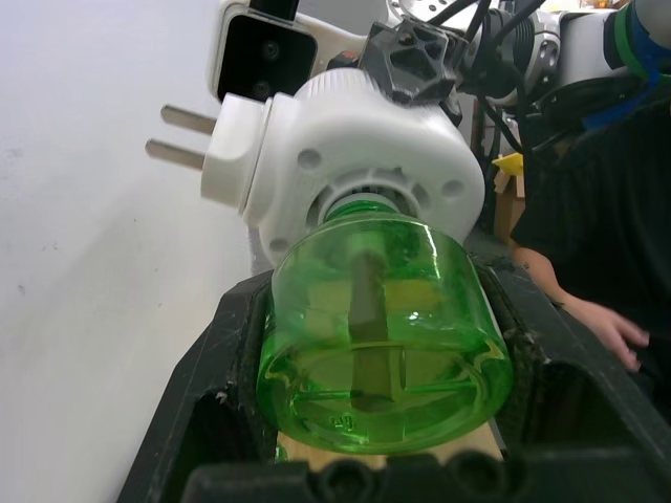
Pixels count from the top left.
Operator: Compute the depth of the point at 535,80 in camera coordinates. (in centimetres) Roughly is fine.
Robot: Approx. 28 centimetres.
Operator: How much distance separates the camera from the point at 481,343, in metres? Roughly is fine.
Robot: Approx. 0.07 metres.
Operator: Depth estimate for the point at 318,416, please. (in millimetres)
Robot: Approx. 76 millimetres.
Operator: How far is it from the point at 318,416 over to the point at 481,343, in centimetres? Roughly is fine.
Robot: Approx. 3 centimetres.
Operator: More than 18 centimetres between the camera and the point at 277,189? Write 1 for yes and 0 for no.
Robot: 0
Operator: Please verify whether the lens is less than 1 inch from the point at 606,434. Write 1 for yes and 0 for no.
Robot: 0
